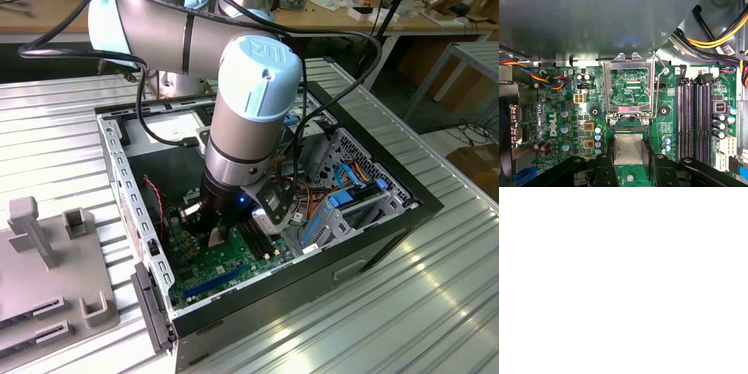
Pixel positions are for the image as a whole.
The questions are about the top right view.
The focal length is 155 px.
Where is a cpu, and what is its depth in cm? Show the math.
Pixel: (628, 148)
Endpoints: (629, 134), (629, 165)
Size in pixels = 165 - 134 = 31 px
Actual size ≈ 3.2 cm
Distance = focal length * actual size / size in pixels = 155 * 3.2 / 31 = 16.0 cm
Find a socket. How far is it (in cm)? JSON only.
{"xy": [629, 129], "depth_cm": 16.5}
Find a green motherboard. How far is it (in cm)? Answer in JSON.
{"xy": [558, 117], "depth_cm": 16.8}
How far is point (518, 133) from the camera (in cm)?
16.3
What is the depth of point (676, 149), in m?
0.169
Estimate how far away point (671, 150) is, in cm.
17.0
